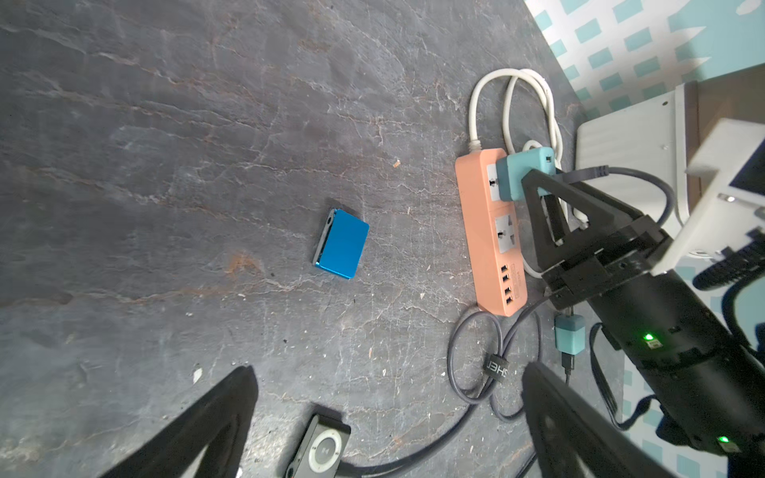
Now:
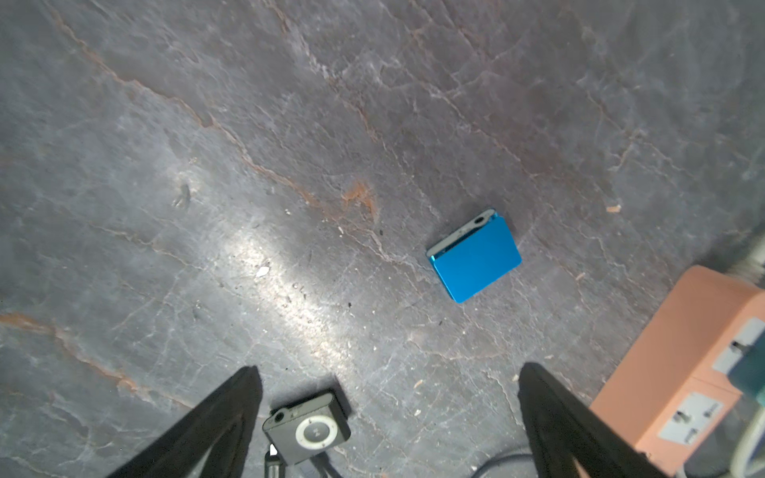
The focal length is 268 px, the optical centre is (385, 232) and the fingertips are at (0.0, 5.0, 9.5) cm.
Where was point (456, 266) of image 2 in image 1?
[335, 257]
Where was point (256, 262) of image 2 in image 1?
[186, 372]
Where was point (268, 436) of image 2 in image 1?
out of view
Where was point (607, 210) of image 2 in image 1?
[394, 166]
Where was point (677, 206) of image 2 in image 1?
[424, 142]
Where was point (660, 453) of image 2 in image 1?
[510, 260]
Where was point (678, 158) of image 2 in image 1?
[406, 119]
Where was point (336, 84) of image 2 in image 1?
[169, 202]
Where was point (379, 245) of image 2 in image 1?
[277, 284]
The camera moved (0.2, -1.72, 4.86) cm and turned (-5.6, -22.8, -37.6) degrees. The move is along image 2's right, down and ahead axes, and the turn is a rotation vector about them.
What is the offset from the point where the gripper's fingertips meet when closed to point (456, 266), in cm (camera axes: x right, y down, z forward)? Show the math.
Match in image 1: (335, 257)
Lens distortion: small
Corrected for the turn = (335, 257) rotated by (5.6, 22.8, 37.6) degrees = (439, 231)
Disparity in y = 231 - 266 = -35 px
Pixels from centre = 231 - 232 = -1 px
Depth = (focal length * move down - pixels from centre * move ahead) / disparity = (268 * (-1.72) - (-1) * 4.86) / (-35) = (-460.96 - (-4.86)) / (-35) = -456.1 / (-35) = 13.0 cm
Right of the camera = (x - centre x) * depth / focal length = (456 - 385) * 13.0 / 268 = 3.4 cm
Down from the camera = (y - centre y) * depth / focal length = (266 - 232) * 13.0 / 268 = 1.6 cm
Offset = (right, down, depth) - fingertips = (3.4, 1.6, 13.0) - (0.0, 5.0, 9.5) = (3.4, -3.4, 3.5) cm
If I closed now, would that point be between the fingertips? no
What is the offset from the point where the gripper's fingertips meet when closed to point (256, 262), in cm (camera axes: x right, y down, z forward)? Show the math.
Match in image 1: (186, 372)
Lens distortion: small, but non-square pixels can throw off triangulation
Estimated depth ~ 12.5 cm
Right of the camera = (x - centre x) * depth / focal length = (256 - 385) * 12.5 / 268 = -6.0 cm
Down from the camera = (y - centre y) * depth / focal length = (262 - 232) * 12.5 / 268 = 1.4 cm
Offset = (right, down, depth) - fingertips = (-6.0, 1.4, 12.5) - (0.0, 5.0, 9.5) = (-6.0, -3.6, 3.0) cm
If I closed now, would that point be between the fingertips? no
